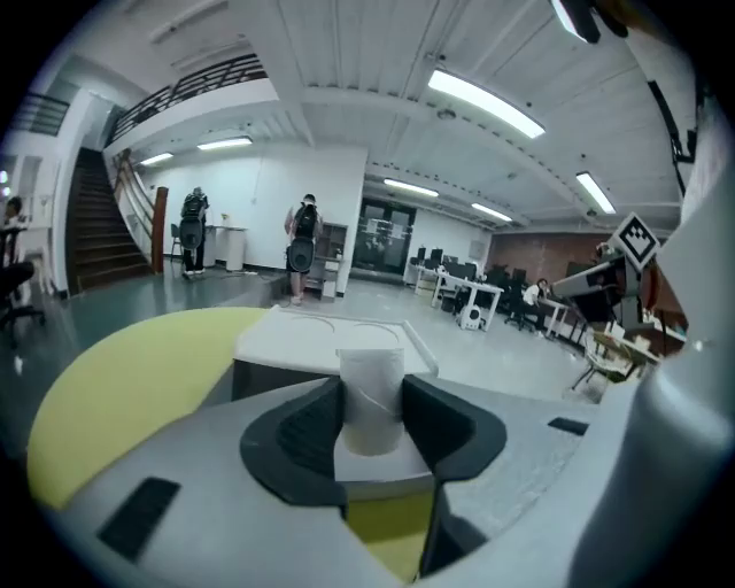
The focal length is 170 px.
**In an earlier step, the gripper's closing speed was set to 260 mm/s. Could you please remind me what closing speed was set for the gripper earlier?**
260 mm/s.

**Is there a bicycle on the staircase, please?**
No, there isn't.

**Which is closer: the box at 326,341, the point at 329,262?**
the box at 326,341

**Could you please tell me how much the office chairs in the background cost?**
I'm sorry, but the photo can't show what the chairs cost.

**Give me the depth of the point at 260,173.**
2.6 meters

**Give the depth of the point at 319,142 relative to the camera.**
2.6 meters

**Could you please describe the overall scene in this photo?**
A wide, round fisheye view shows a large indoor workspace with white walls, long ceiling lights, a staircase and desks with equipment. In the foreground, dark gripper fingers are around a white cylindrical object, with a yellow surface below. A few people can be seen in the background.

